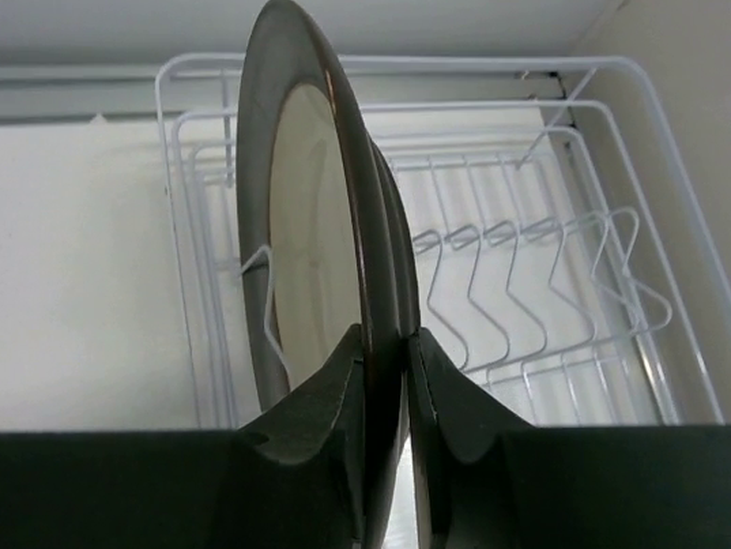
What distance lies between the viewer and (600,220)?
17.20 inches

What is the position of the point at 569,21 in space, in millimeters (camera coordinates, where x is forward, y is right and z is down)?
(467, 185, -230)

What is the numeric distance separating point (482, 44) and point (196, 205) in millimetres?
290

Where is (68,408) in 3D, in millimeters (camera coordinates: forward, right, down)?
(314, -168, 76)

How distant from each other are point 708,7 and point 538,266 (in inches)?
9.05

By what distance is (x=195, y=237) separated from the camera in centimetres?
35.7

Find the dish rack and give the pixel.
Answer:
[429, 60]

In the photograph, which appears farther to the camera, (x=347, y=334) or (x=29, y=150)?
(x=29, y=150)

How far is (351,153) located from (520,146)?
13.84 inches

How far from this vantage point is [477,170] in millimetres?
424

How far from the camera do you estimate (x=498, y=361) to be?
37.8 cm

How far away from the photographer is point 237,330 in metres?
0.35

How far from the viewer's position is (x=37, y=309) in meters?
0.32

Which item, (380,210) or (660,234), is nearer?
(380,210)

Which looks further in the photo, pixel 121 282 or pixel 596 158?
pixel 596 158

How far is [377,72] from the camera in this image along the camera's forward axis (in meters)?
0.43

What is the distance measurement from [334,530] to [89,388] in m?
0.30

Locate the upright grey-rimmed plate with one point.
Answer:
[311, 200]

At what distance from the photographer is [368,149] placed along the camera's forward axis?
0.13 meters
